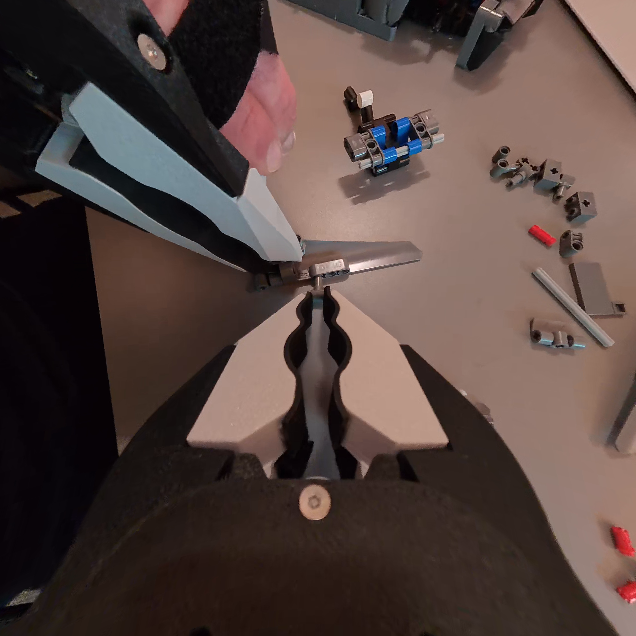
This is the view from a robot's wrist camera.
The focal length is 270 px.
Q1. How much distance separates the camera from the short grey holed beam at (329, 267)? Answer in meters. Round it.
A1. ~0.16 m.

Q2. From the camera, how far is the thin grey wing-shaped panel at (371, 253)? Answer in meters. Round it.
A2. ~0.16 m.

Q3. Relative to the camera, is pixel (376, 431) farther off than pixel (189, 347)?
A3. No.

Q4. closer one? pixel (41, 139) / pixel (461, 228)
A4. Pixel (41, 139).

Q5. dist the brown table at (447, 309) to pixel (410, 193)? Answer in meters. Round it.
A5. ~0.08 m.

